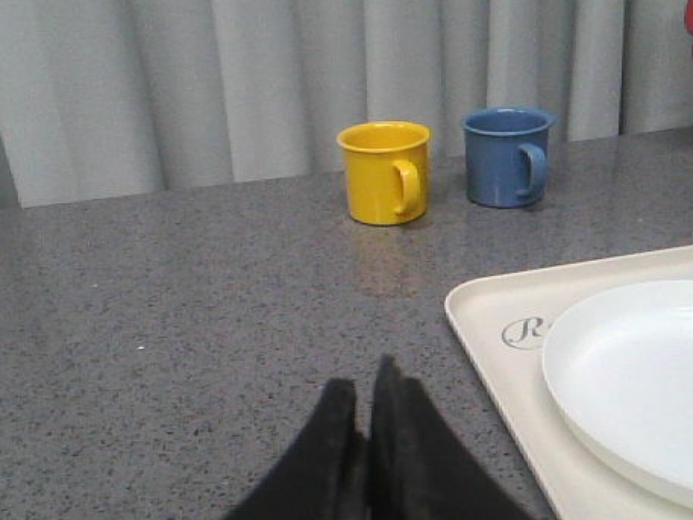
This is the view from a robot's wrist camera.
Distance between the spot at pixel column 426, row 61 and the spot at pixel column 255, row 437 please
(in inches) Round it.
~18 inches
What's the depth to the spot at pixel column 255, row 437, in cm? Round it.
~39 centimeters
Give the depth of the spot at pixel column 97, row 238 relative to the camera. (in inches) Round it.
~25 inches
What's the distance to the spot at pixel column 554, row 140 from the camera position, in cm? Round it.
~78 centimeters
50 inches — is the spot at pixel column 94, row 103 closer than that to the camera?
yep
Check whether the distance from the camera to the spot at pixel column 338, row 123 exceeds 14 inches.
yep
